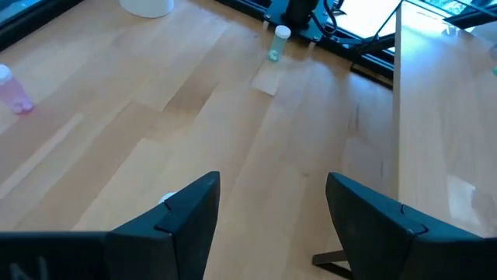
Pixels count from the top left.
[request] how far forward along the approach axis is the pink bottle at (12,89) relative to the finger tips
(a) 34.1 cm
(b) 11.3 cm
(c) 6.5 cm
(d) 19.6 cm
[reply] d
[request] In this image, how far are the gripper's fingertips from the green bottle at (277,43)?
(a) 39.7 cm
(b) 6.8 cm
(c) 22.1 cm
(d) 12.2 cm
[reply] a
[request] The gripper must shift which way to line up with the pink bottle at (12,89), left or right?
(a) right
(b) left
[reply] b
[request] How much do I need to move up or down, in my own frame, to center the gripper on the pink bottle at (12,89)?
[reply] up by 1.5 cm
